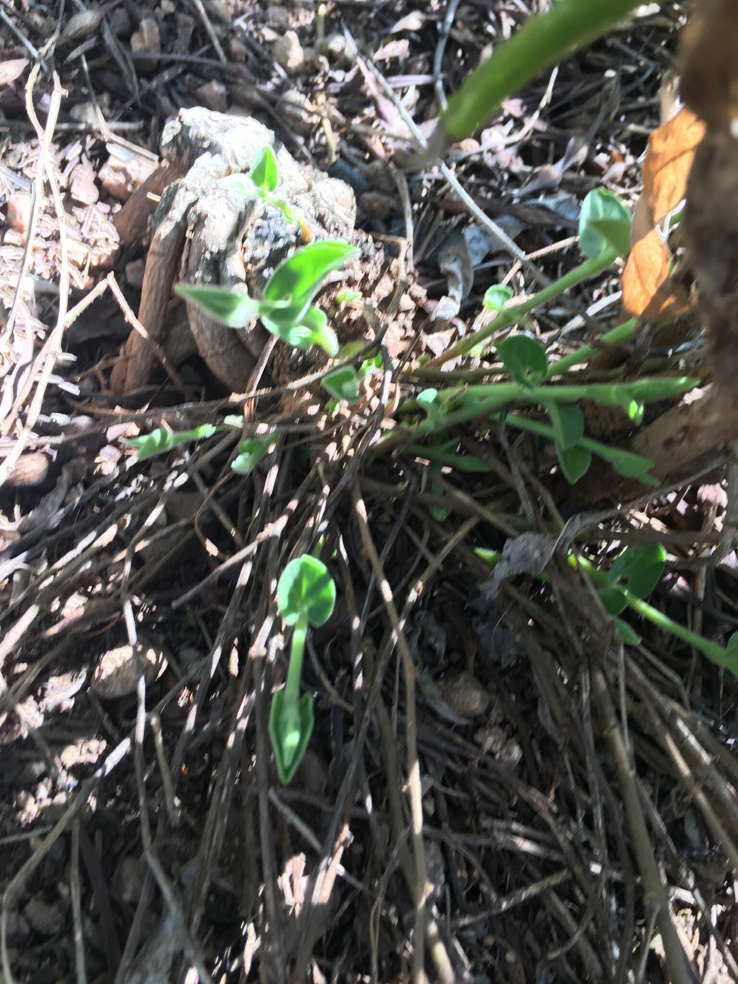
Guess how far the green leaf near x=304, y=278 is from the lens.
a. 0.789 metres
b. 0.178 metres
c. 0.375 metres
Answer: b. 0.178 metres
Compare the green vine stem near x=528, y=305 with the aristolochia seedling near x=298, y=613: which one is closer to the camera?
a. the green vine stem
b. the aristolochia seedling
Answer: b. the aristolochia seedling
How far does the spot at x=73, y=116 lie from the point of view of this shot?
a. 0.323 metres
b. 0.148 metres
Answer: a. 0.323 metres
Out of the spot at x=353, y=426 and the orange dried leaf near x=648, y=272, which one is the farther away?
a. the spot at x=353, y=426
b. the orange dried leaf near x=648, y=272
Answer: a. the spot at x=353, y=426
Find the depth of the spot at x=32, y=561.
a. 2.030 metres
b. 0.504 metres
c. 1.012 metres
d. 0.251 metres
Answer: d. 0.251 metres
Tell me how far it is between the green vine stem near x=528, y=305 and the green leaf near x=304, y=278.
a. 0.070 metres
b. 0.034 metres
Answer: a. 0.070 metres
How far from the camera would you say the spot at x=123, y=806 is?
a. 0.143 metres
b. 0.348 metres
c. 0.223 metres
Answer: c. 0.223 metres
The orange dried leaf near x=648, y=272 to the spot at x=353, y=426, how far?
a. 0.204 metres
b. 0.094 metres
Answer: b. 0.094 metres
